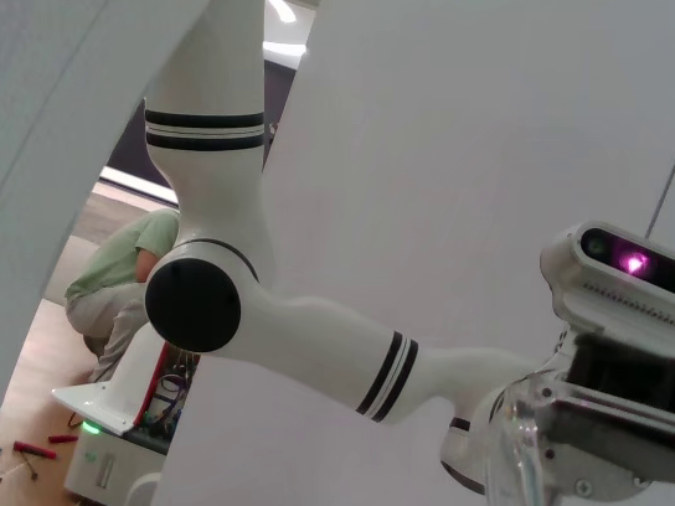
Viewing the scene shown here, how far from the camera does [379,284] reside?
765 millimetres

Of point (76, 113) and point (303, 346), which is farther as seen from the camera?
point (303, 346)

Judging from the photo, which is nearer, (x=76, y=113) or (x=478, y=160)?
(x=76, y=113)

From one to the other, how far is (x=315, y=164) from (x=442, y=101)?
14.4 cm

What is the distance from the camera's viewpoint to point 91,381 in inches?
92.54

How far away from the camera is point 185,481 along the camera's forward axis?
80.1 centimetres

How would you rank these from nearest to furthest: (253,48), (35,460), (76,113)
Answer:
(76,113), (253,48), (35,460)

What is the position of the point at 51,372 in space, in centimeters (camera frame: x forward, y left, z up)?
(248.3, 92.4, -38.8)

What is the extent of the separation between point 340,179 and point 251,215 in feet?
1.066

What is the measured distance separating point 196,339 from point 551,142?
0.443m

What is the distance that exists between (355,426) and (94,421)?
1212 millimetres

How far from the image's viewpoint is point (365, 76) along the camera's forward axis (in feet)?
2.518

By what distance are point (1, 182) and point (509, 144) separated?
1.910 feet

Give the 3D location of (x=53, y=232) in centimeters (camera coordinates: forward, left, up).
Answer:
(28.4, 10.5, 0.8)

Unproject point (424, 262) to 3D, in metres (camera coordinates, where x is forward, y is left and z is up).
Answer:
(0.757, -0.089, -0.009)

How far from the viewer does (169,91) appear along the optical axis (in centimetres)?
41.5

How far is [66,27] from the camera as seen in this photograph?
9.23 inches

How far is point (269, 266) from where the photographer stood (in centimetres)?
47.9

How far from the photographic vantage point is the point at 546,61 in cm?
73.2

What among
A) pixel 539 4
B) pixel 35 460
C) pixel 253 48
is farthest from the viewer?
pixel 35 460

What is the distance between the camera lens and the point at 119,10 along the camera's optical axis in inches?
10.46

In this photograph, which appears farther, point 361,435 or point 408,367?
point 361,435

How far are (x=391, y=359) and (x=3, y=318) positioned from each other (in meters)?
0.243
